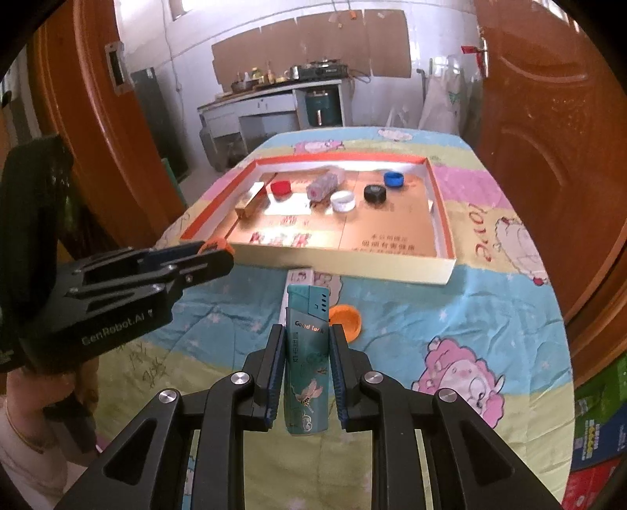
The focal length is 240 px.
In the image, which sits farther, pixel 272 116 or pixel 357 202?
pixel 272 116

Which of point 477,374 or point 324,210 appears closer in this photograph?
point 477,374

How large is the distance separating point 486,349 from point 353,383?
14.8 cm

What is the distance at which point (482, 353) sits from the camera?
0.147 m

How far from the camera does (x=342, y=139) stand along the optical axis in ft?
1.672

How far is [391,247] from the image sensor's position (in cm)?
23.9

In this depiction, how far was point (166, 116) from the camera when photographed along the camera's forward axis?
6.531 ft

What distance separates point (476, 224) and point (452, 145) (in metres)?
0.325

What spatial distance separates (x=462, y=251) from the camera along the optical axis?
8.71 inches

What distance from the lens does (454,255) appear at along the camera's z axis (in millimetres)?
177

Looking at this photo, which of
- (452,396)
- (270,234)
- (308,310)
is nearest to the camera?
(452,396)

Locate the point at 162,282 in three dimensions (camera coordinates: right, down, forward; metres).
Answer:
(-0.078, 0.007, 0.112)

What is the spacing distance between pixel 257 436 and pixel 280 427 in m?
0.019

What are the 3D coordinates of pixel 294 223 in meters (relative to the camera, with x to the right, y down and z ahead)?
(-0.017, -0.055, 0.291)

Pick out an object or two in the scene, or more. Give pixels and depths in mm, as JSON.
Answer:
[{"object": "white box", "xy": [300, 277], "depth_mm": 221}, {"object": "tray", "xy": [443, 220], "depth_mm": 222}, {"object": "teal lighter", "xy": [307, 361], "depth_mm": 110}]

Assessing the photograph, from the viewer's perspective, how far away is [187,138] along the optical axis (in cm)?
230.9

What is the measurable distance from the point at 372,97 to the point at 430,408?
2144 millimetres

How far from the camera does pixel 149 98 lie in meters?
1.674
